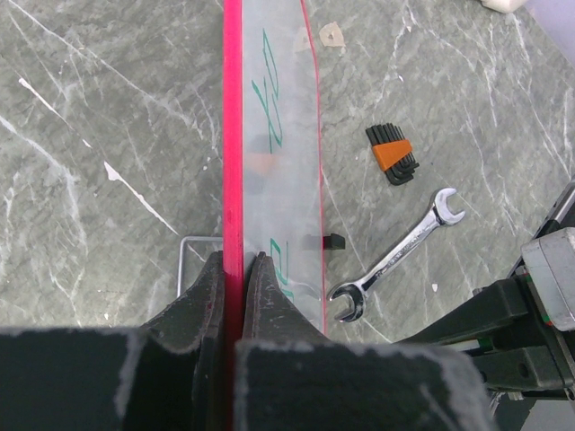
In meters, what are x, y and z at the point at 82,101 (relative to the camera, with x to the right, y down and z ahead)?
(-0.202, -0.112, 0.367)

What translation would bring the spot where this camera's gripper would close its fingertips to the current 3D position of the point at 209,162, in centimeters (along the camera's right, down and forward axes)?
(-6.5, -7.3, 25.5)

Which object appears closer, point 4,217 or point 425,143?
point 4,217

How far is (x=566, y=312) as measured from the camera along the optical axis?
0.584ft

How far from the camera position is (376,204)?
466 mm

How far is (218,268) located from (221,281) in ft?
0.037

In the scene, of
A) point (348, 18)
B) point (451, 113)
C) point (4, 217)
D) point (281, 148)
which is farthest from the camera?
point (451, 113)

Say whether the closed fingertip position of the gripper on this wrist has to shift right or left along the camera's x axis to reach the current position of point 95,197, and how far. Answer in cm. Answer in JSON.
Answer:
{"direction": "left", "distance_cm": 16.8}

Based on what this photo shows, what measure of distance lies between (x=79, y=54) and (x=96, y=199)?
149 mm

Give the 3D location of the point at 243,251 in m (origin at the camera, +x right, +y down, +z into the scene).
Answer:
(-0.014, 0.011, 0.122)

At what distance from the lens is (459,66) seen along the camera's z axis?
0.540m

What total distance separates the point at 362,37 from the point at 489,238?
11.97 inches

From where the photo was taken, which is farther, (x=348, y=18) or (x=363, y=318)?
(x=348, y=18)

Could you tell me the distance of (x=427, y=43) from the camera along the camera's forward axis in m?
0.527

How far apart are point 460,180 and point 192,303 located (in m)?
0.493

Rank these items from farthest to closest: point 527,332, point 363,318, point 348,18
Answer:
point 348,18, point 363,318, point 527,332

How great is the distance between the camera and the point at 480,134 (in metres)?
0.536

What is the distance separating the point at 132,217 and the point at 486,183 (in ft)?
1.461

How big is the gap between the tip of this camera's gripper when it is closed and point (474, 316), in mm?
173

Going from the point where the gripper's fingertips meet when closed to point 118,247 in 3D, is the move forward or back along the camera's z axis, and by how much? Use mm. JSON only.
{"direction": "forward", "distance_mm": 212}

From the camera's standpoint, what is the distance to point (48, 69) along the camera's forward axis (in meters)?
0.360

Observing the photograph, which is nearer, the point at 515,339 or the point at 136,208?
the point at 515,339

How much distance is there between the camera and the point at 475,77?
1.796ft

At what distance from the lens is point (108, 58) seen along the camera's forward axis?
381mm

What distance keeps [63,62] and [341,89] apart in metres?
0.305

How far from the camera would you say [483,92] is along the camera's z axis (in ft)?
1.800

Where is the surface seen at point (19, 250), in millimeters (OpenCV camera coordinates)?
(-242, 31, 331)
